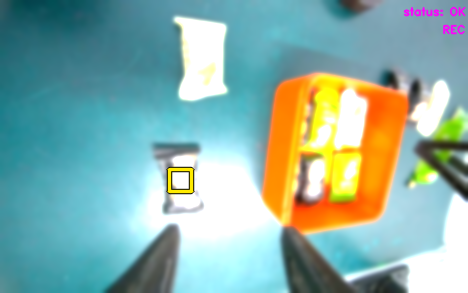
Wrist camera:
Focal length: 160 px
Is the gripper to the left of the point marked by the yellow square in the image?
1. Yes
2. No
2.
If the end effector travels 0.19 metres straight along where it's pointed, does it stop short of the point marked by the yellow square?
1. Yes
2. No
2.
